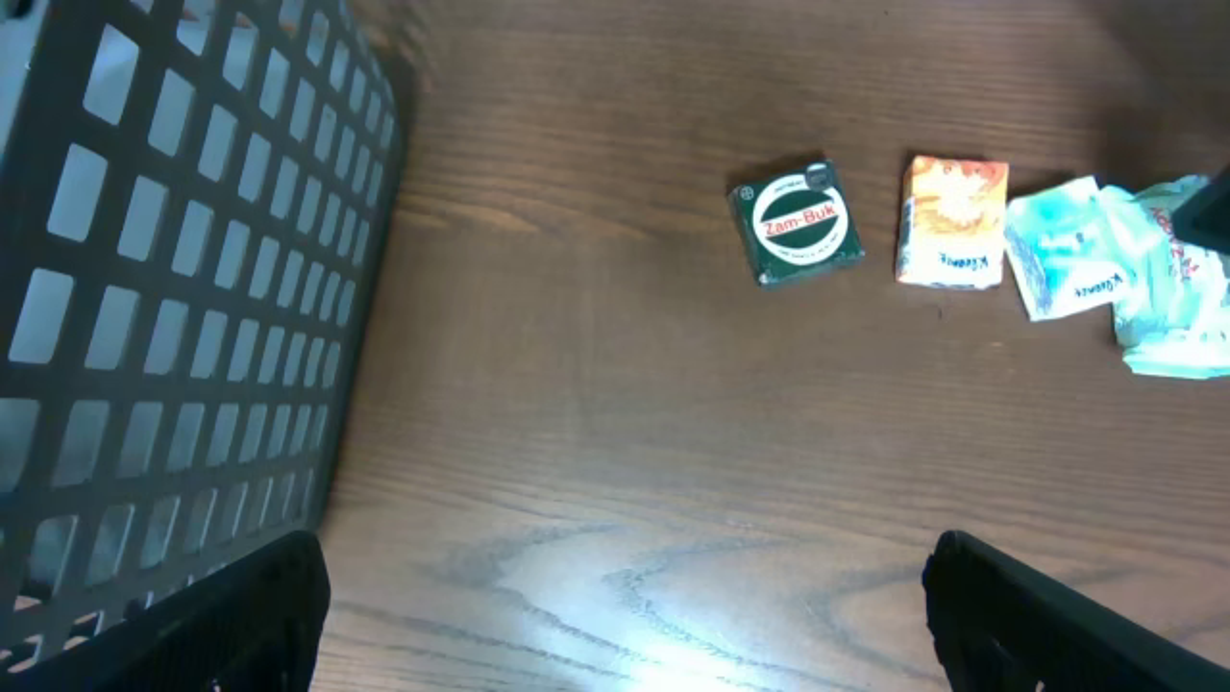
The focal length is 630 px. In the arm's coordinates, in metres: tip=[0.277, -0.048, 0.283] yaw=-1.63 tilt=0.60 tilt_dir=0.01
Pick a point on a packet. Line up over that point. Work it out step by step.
Packet: pixel (950, 252)
Going straight down, the gripper lands at: (638, 472)
Error right in the picture ≈ 0.182 m
Error up in the picture ≈ 0.131 m
Picture right, in the arm's axes = (cos(yaw), sin(yaw)) = (cos(-1.63), sin(-1.63)) = (-0.059, -0.998)
Picture up, in the arm's axes = (-sin(yaw), cos(yaw)) = (0.998, -0.059)
Move = error right × picture right + error up × picture up = 0.182 × (-0.059, -0.998) + 0.131 × (0.998, -0.059) = (0.120, -0.189) m
Target = tip + move = (0.277, -0.048) + (0.120, -0.189) = (0.397, -0.237) m
Distance to move = √(0.120² + (-0.189)²) = 0.224 m
Already lined up (within 0.02 m)? 0.224 ≥ 0.02, so no
